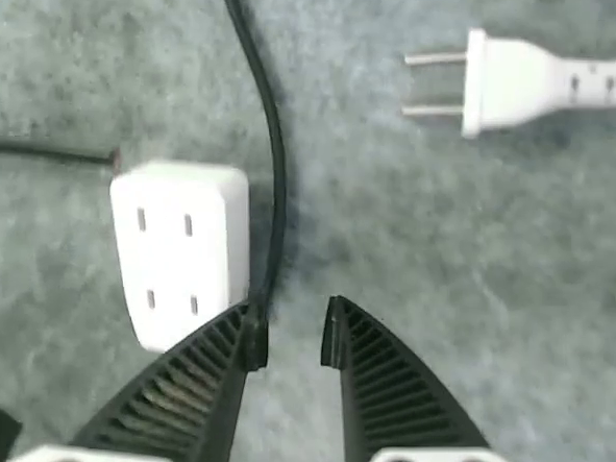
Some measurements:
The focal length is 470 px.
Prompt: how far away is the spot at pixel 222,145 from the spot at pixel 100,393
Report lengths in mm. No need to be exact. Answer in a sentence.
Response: They're about 92 mm apart.

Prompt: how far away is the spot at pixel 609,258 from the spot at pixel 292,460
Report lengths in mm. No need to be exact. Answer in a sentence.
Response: They're about 109 mm apart.

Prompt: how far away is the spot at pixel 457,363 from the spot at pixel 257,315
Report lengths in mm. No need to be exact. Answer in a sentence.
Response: They're about 60 mm apart.

